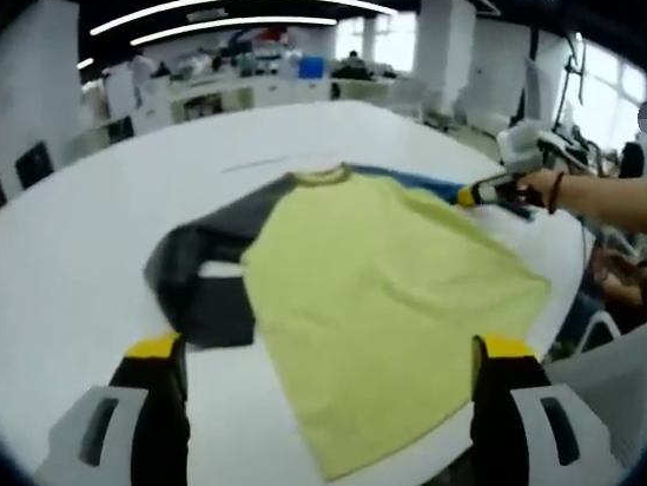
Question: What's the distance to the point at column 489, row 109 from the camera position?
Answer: 334.0 cm

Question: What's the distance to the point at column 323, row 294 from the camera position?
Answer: 25.8 cm

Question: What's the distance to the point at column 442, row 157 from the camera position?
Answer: 58.4 cm

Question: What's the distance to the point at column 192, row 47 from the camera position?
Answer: 383.5 cm

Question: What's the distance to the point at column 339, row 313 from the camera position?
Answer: 24.0 cm

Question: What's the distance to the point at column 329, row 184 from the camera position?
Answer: 42.6 cm

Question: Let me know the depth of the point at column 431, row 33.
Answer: 281.7 cm

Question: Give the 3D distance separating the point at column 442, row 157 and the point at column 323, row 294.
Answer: 53.3 cm

